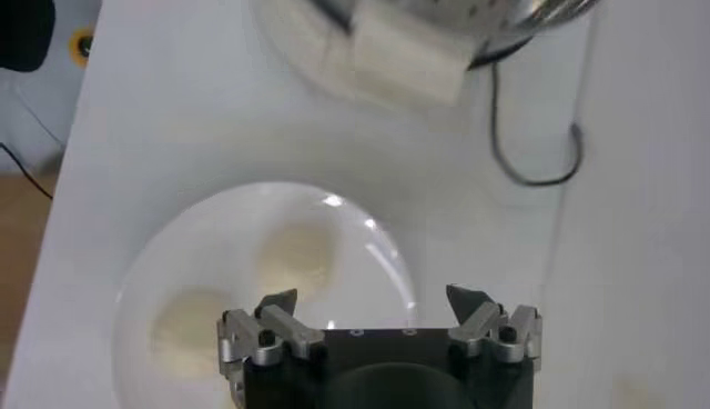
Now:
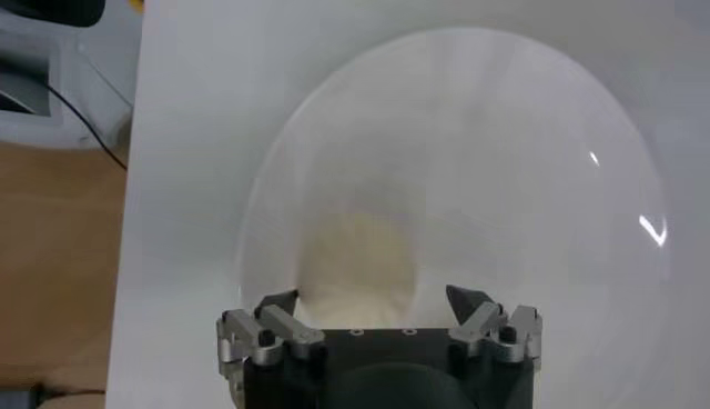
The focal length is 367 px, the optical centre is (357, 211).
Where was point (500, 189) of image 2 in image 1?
[307, 282]
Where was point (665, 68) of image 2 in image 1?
[433, 206]
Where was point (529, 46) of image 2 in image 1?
[326, 196]
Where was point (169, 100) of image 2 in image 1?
[75, 212]
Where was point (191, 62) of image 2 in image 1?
[95, 188]
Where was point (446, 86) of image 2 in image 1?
[270, 216]
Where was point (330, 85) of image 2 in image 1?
[186, 215]
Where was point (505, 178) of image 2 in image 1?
[311, 275]
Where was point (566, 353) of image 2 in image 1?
hidden
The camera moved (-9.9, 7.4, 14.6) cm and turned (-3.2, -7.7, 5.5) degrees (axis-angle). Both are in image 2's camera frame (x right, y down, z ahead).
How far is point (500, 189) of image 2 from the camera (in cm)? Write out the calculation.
In image 1: (307, 282)
Lens distortion: small
Corrected for the turn = (307, 282) rotated by (3.2, 7.7, -5.5) degrees = (363, 262)
Parallax in x = 363 - 500 = -137 px
Pixels from centre = 363 - 357 = 6 px
Depth = (focal length * move right - pixels from centre * move ahead) / parallax = (367 * (-9.9) - 6 * 14.6) / (-137) = (-3633.3 - 87.6) / (-137) = -3720.9 / (-137) = 27.2 cm
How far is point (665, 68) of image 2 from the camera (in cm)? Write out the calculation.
In image 1: (433, 206)
Lens distortion: small
Corrected for the turn = (433, 206) rotated by (3.2, 7.7, -5.5) degrees = (485, 175)
Parallax in x = 485 - 665 = -180 px
Pixels from centre = 485 - 357 = 128 px
Depth = (focal length * move right - pixels from centre * move ahead) / parallax = (367 * (-9.9) - 128 * 14.6) / (-180) = (-3633.3 - 1868.8) / (-180) = -5502.1 / (-180) = 30.6 cm
